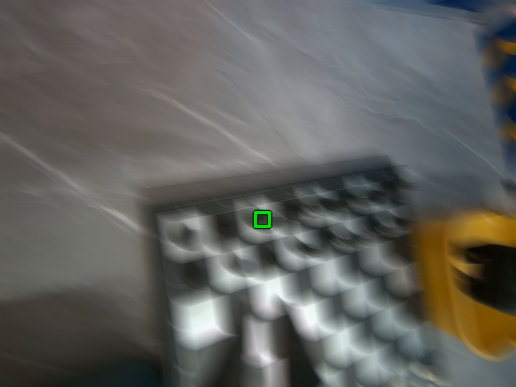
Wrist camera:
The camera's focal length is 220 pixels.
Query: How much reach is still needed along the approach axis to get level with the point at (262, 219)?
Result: Around 4.3 inches.
